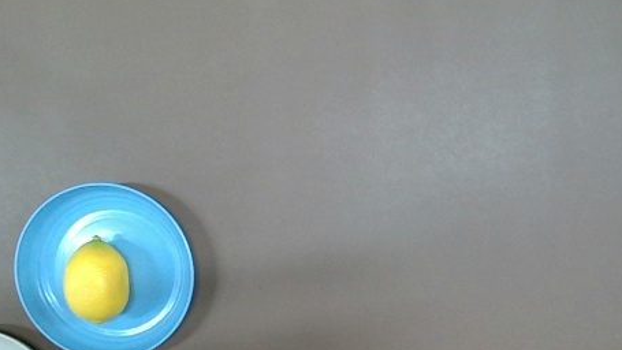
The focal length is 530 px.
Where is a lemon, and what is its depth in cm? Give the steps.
Pixel: (96, 280)
Edges: (75, 314), (119, 252)
Apparent size = sqrt((119 - 75)**2 + (314 - 252)**2) = 76 px
True size ~ 7.7 cm
Distance from the camera = focal length * true size / apparent size = 530 * 7.7 / 76 = 53.7 cm
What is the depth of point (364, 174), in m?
0.590
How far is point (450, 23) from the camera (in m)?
0.573
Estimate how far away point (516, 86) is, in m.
0.580
